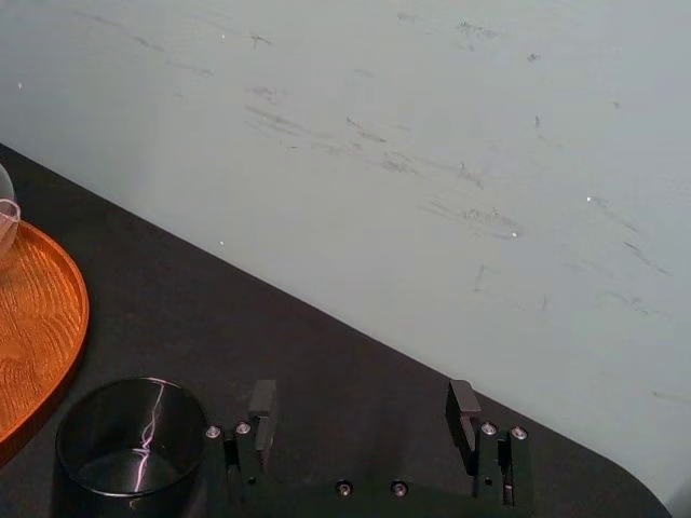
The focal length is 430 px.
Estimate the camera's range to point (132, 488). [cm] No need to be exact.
roughly 23 cm
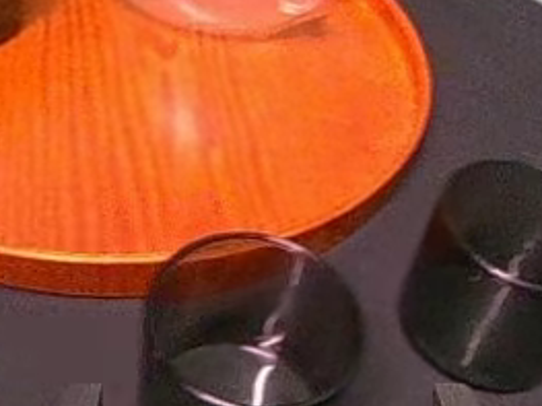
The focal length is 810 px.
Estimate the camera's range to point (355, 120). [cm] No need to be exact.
roughly 40 cm
